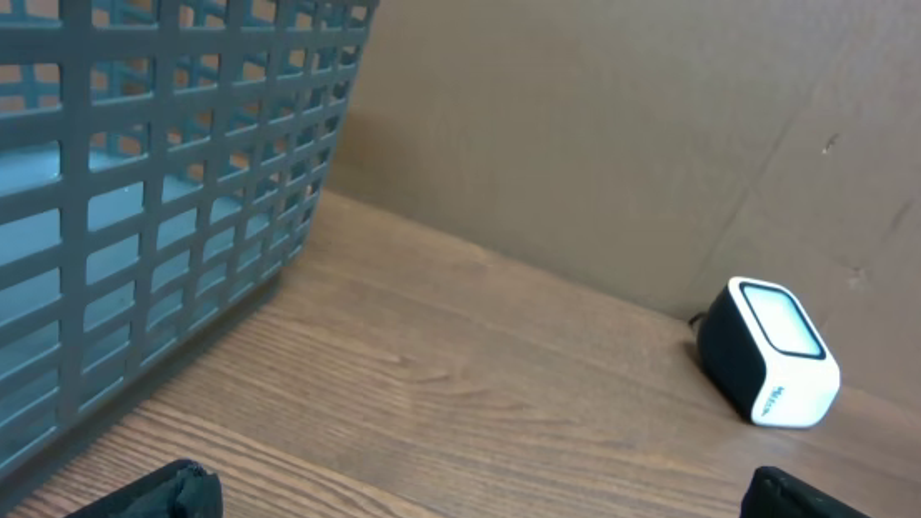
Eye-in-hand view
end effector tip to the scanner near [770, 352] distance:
442 millimeters.
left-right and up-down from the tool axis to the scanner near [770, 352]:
Right by 253 millimeters / down by 167 millimeters.
